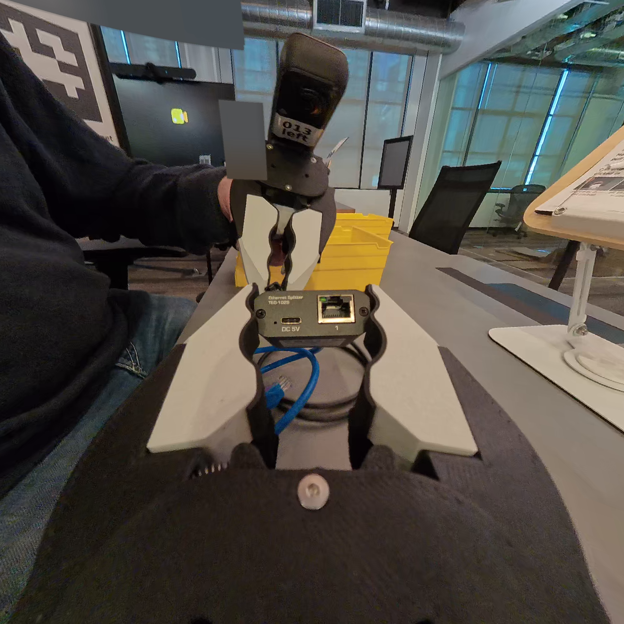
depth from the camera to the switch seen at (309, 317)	11.7cm
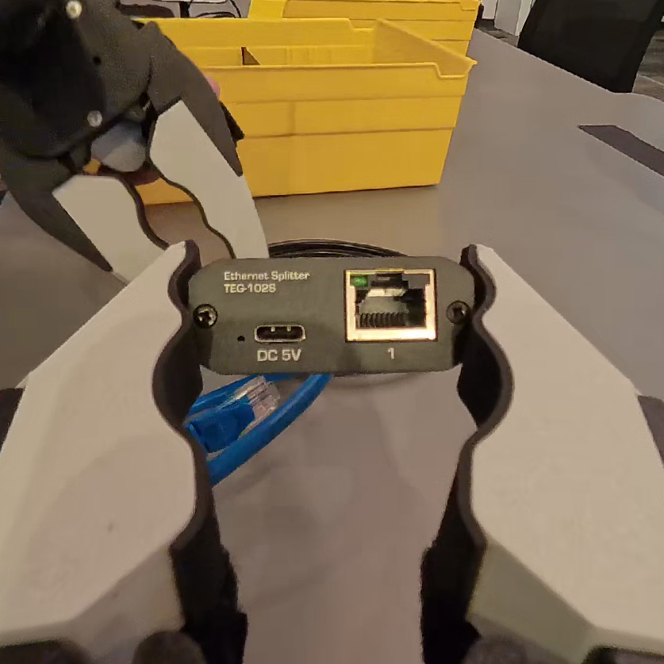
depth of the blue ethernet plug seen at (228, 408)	21.5cm
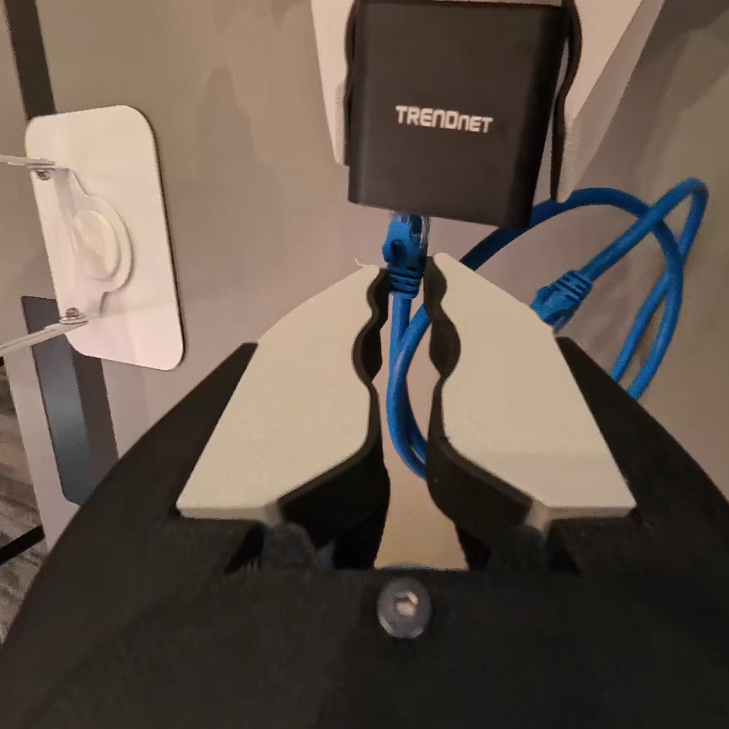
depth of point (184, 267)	38.6cm
